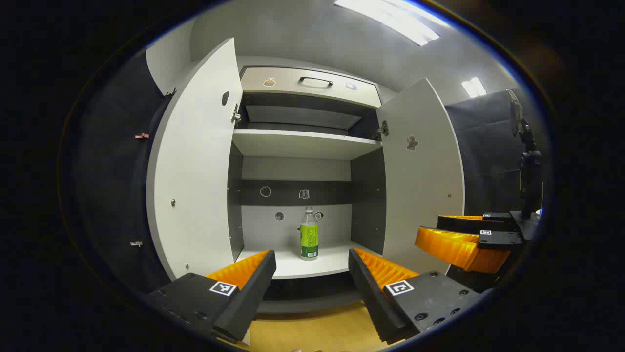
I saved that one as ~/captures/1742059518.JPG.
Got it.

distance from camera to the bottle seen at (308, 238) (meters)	0.480
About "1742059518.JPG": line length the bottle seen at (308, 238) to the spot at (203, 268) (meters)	0.358
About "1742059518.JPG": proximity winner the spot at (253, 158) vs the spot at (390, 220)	spot at (390, 220)
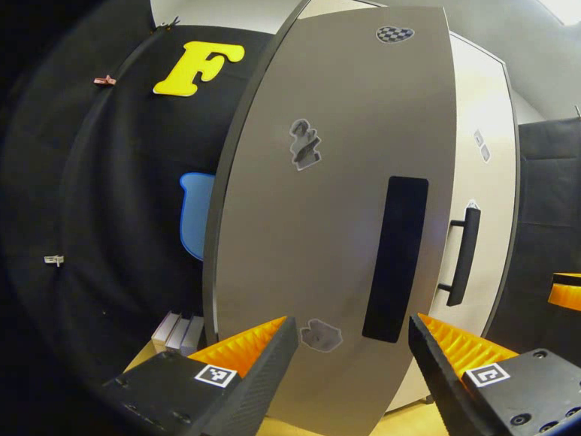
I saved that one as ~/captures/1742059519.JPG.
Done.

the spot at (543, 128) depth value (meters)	0.752
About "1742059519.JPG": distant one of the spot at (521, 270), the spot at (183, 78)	spot at (521, 270)
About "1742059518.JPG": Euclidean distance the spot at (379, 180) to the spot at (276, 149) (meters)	0.396
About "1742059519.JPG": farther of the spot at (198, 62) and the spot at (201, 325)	spot at (198, 62)
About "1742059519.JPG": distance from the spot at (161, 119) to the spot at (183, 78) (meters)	0.188
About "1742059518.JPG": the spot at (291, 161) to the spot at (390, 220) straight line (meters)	0.477
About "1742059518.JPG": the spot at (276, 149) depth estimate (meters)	0.564
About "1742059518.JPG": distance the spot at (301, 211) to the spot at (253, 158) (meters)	0.336
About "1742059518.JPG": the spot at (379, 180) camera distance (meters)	0.513
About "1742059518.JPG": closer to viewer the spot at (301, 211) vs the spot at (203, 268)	spot at (203, 268)
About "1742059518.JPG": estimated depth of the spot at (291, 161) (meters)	0.676
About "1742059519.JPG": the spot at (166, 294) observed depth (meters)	0.726
